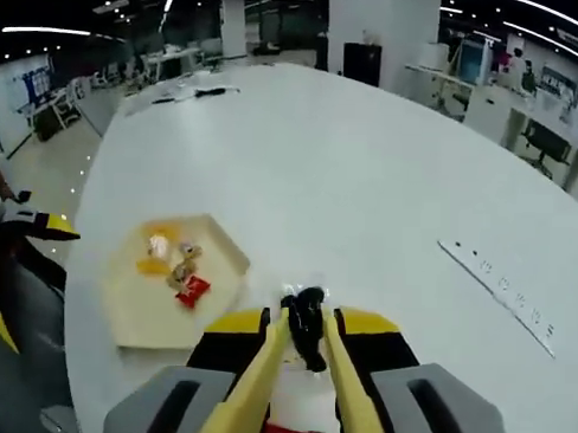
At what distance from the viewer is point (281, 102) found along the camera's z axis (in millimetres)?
832

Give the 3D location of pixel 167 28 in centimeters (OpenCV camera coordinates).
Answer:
(-278.8, -406.4, 389.9)

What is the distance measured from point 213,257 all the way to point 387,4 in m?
2.79

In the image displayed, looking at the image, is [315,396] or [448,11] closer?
[315,396]

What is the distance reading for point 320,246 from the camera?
351mm

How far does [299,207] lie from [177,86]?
3.730 feet

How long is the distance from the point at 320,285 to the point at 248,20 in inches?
240.75

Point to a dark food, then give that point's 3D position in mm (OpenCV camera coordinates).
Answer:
(308, 328), at (9, 57, 118)

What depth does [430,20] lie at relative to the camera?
1.95 metres

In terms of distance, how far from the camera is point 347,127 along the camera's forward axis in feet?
2.15

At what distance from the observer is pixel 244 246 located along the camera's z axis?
13.95 inches

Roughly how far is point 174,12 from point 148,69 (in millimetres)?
1524

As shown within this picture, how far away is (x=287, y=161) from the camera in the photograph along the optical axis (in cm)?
52.3

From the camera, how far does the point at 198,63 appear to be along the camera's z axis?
169.14 inches

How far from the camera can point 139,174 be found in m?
0.51

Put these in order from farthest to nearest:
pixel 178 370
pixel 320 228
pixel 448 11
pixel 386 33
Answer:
pixel 448 11
pixel 386 33
pixel 320 228
pixel 178 370

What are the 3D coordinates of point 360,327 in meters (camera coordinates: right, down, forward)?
(0.026, 0.042, 0.084)

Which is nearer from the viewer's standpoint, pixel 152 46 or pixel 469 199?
pixel 469 199
